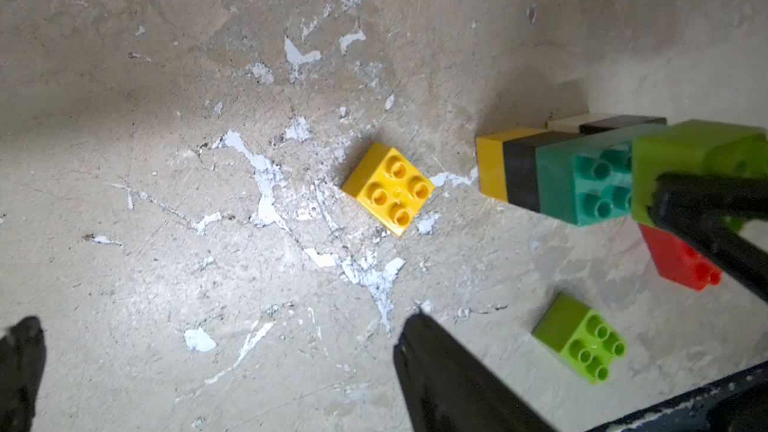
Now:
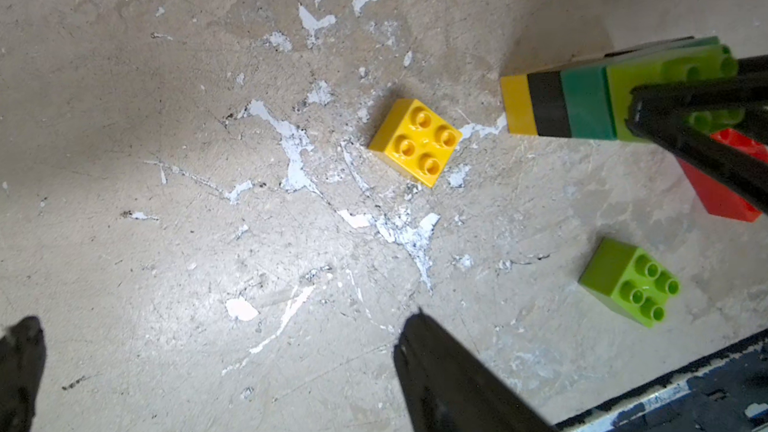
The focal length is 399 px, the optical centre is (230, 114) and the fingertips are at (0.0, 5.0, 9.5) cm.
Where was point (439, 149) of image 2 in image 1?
[411, 199]
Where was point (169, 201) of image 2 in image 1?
[134, 227]
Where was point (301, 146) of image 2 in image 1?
[275, 182]
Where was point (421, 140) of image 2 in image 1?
[394, 189]
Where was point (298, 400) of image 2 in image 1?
out of view
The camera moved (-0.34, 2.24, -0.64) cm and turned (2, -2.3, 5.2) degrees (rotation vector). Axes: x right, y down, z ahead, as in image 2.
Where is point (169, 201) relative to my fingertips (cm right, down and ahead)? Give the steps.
In image 1: (134, 227)
Lens distortion: small
Corrected for the turn = (134, 227) rotated by (-2, 2.3, -5.2) degrees = (161, 249)
Shift in y = 249 - 201 = 48 px
Pixels from centre = 249 - 114 = 135 px
Depth = (focal length · move down - pixels from centre · move ahead) / shift = (399 · 2.24 - 135 · (-0.64)) / 48 = (893.76 - (-86.4)) / 48 = 980.16 / 48 = 20.4 cm
Right of the camera ≈ -3.2 cm
Down from the camera ≈ 4.1 cm
From the fingertips = (right, down, depth) - fingertips = (-3.2, 4.1, 20.4) - (0.0, 5.0, 9.5) = (-3.2, -0.9, 10.9) cm
Is that point where the fingertips would close? no
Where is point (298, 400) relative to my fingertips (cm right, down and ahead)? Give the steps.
In image 1: out of view, so can't triangulate
Depth ≈ 22.0 cm
Right of the camera ≈ 3.7 cm
Down from the camera ≈ 14.8 cm
From the fingertips = (right, down, depth) - fingertips = (3.7, 14.8, 22.0) - (0.0, 5.0, 9.5) = (3.7, 9.8, 12.5) cm
Is that point where the fingertips would close? no
